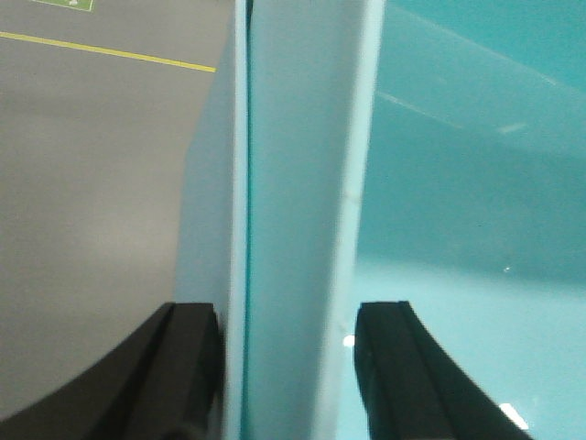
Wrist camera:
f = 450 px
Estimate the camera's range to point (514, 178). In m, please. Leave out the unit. 0.238
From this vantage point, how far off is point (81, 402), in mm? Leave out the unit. 70
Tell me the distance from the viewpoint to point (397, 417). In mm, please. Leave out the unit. 68
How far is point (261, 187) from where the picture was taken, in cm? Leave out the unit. 11.6
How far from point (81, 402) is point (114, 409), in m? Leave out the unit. 0.006
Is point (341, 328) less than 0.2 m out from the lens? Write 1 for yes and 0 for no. 1
